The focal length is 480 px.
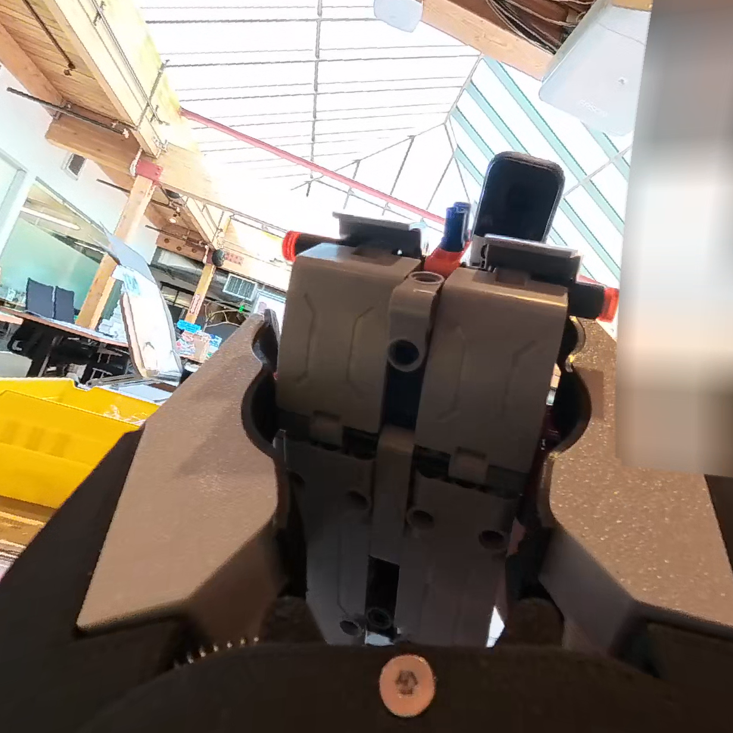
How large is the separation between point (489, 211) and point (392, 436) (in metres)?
0.21

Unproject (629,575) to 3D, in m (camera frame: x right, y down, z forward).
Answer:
(0.036, 0.028, 0.061)

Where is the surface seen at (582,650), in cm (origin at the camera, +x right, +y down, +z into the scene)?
(3.2, 4.2, 6.8)

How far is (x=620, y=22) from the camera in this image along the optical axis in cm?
171.8

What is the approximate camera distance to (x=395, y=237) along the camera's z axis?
0.370ft

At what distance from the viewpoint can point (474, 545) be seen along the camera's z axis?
0.11 meters

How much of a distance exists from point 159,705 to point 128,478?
0.04 meters

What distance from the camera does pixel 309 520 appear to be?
0.12 meters

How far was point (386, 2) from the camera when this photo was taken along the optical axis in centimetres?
236.3

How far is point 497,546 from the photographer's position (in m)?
0.11

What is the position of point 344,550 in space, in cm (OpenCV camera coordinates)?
(-0.4, 4.5, 12.0)

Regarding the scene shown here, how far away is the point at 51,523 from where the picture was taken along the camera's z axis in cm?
7.9

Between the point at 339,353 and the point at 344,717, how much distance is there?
2.66 inches

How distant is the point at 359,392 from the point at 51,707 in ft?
0.22

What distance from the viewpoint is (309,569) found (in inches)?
4.94

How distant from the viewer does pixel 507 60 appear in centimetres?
250.0

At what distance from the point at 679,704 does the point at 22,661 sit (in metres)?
0.07
